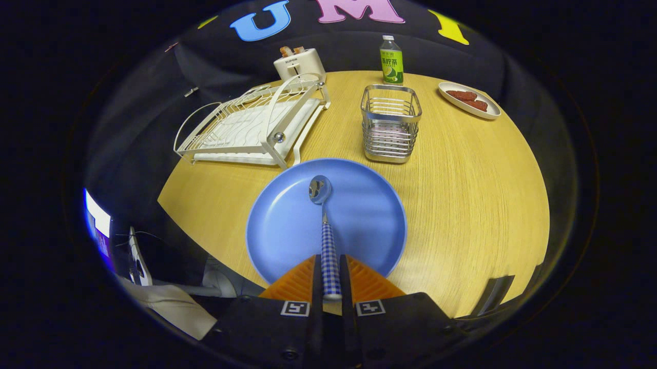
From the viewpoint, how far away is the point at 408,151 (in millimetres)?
209

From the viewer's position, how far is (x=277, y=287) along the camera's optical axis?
8.5 cm

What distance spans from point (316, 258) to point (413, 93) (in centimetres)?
26.0

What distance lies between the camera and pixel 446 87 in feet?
1.075

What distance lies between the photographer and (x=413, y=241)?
17.4cm

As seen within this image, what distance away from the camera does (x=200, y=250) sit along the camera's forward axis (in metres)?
0.954

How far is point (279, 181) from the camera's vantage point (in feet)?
0.753

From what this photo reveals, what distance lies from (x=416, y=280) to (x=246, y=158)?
13.46 inches

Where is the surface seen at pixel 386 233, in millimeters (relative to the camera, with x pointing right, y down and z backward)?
(61, 56, -181)

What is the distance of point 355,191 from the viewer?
21.8 centimetres

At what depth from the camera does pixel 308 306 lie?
0.063 m

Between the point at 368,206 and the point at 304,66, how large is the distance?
470mm

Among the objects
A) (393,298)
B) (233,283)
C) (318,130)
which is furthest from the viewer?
(233,283)

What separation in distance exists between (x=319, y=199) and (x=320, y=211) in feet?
0.066

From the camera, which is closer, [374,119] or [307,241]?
[374,119]

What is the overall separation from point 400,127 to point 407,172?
3.04 inches

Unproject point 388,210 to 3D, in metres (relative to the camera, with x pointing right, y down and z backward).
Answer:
(0.066, 0.026, -0.192)

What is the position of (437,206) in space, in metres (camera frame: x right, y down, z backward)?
(0.135, 0.023, -0.188)

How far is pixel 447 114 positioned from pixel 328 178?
1.085ft

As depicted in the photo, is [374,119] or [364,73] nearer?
[374,119]

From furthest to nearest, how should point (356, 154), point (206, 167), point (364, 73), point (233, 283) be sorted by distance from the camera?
point (233, 283)
point (364, 73)
point (206, 167)
point (356, 154)

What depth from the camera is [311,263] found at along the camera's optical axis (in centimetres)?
12.7
